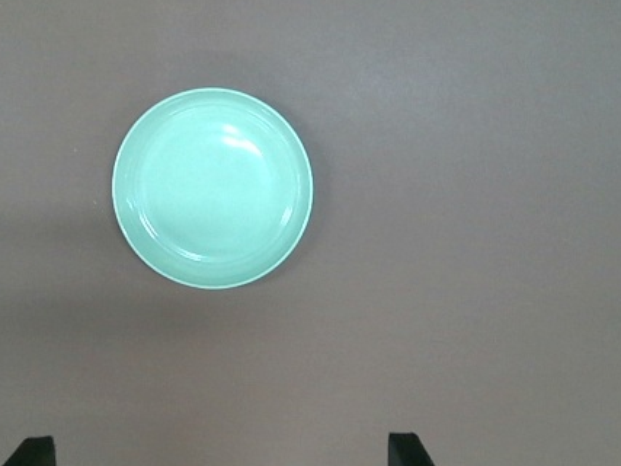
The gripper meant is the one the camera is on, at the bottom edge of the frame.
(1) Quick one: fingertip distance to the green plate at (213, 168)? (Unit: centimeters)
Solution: 43.0 cm
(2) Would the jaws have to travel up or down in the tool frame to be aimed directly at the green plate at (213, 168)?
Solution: up
